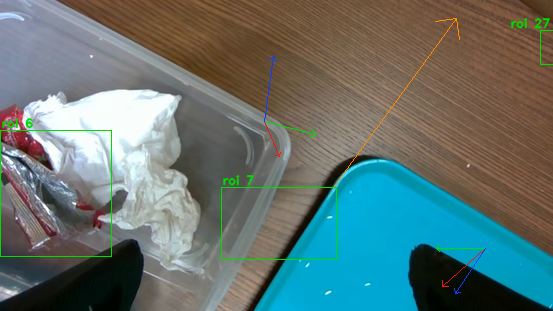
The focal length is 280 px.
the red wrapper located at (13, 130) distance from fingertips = 26.3 centimeters
